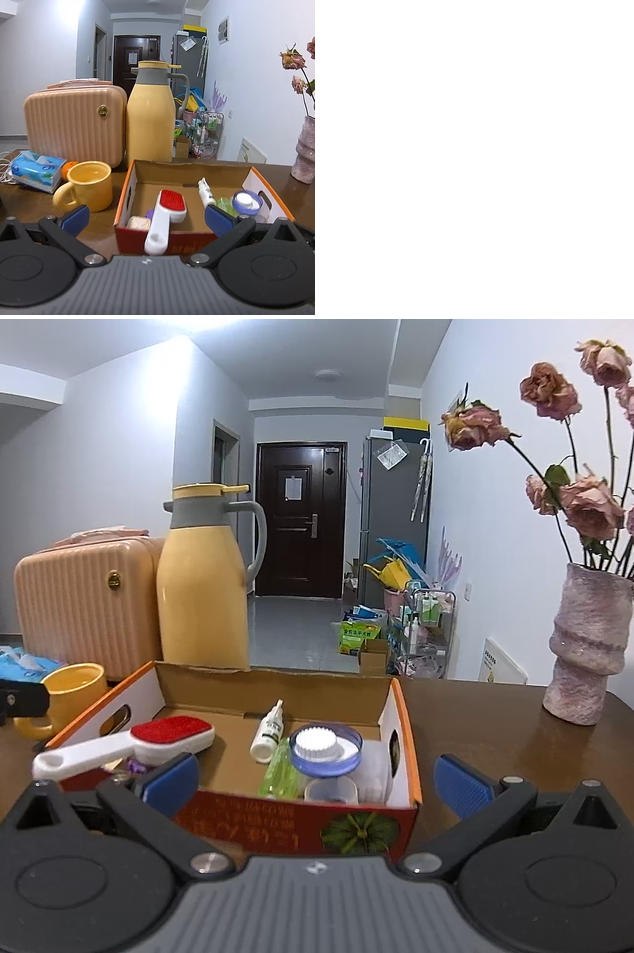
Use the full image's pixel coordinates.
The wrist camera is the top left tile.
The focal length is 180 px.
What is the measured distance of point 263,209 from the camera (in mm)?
345

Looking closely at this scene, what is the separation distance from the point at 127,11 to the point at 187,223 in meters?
4.73

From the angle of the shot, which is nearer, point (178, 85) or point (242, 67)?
point (242, 67)

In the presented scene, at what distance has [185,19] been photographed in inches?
111.20

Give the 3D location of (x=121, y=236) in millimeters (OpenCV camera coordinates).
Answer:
(-53, 119, 251)

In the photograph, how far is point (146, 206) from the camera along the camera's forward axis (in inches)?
15.69

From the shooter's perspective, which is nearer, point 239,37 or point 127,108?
point 127,108

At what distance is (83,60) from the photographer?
8.019ft

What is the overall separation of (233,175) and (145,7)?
4.33 m

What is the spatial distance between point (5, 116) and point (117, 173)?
11.366ft

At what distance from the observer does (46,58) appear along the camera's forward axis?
6.936 feet

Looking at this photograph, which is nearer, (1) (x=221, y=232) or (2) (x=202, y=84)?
(1) (x=221, y=232)

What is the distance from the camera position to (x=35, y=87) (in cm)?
230.0

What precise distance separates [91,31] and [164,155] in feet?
10.53

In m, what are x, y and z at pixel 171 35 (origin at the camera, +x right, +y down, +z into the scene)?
(0.406, -3.095, 3.840)

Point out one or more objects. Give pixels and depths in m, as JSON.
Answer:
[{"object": "tissue pack", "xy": [37, 171], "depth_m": 0.370}, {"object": "ribbed peach case", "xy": [73, 129], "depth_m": 0.447}, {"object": "tall yellow jug", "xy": [151, 129], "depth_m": 0.466}, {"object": "yellow mug", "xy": [90, 187], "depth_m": 0.330}, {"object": "pale block", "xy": [139, 223], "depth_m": 0.302}, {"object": "cardboard box", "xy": [267, 184], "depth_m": 0.373}]

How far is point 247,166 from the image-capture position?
45.7cm

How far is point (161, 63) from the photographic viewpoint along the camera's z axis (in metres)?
0.42
